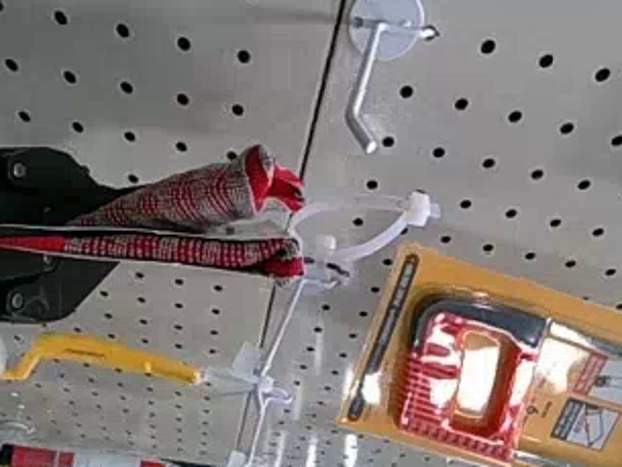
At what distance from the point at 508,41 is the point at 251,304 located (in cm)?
24.0

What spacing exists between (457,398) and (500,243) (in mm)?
100

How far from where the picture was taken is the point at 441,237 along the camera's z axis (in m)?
0.284

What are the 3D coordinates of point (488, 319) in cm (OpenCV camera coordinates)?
(9.6, 4.6, 24.0)

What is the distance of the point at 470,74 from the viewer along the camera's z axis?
0.215m

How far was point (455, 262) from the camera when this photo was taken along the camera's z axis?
9.54 inches

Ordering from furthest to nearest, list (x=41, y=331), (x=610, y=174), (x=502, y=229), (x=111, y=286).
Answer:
(x=41, y=331) > (x=111, y=286) > (x=502, y=229) > (x=610, y=174)

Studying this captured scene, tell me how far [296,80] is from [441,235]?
13.5cm

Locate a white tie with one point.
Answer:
(378, 237)

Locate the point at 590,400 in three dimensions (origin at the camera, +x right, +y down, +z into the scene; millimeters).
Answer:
(173, 104, 276)

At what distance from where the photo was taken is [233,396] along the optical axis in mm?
436

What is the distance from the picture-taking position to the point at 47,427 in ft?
1.681

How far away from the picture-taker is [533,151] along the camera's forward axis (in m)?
0.241

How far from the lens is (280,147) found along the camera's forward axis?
247 millimetres

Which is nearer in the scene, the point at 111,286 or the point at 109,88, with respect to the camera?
the point at 109,88

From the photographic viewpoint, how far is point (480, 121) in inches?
9.10

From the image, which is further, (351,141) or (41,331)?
(41,331)

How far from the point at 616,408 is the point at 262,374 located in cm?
22.3

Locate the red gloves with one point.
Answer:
(182, 196)
